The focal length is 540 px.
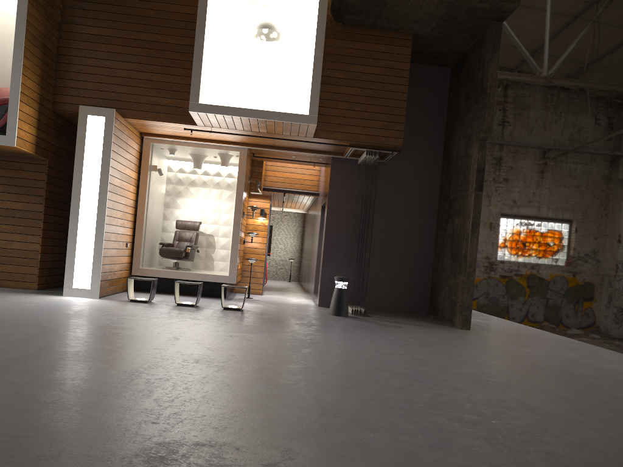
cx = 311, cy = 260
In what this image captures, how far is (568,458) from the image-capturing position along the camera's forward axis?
9.90 feet

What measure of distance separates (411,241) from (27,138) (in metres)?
7.10

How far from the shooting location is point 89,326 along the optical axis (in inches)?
236

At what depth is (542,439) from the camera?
3.31m

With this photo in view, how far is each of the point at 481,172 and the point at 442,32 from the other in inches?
102

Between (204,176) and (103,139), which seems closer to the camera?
(103,139)

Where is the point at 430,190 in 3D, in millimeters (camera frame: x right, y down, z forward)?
(2422, -1434, 10973)

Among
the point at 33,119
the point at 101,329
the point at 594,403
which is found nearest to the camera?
the point at 594,403

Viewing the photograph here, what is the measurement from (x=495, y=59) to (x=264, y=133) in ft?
13.2

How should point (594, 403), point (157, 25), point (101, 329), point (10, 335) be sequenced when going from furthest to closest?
point (157, 25) → point (101, 329) → point (10, 335) → point (594, 403)

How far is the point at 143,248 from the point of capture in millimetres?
10617

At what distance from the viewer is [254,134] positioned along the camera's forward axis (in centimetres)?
959

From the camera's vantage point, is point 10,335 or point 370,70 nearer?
point 10,335

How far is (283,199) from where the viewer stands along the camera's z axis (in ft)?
46.3

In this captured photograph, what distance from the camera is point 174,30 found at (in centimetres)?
923

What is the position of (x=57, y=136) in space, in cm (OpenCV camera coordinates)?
(-443, -216, 940)

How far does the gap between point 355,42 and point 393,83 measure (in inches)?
38.1

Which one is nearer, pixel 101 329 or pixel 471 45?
pixel 101 329

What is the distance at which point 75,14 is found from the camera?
9.12m

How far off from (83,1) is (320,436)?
9.07 metres

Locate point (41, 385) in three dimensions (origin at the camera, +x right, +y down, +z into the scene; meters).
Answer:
(-1.77, 0.82, 3.52)

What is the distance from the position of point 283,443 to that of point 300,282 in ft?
53.1

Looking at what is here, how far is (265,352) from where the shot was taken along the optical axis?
211 inches
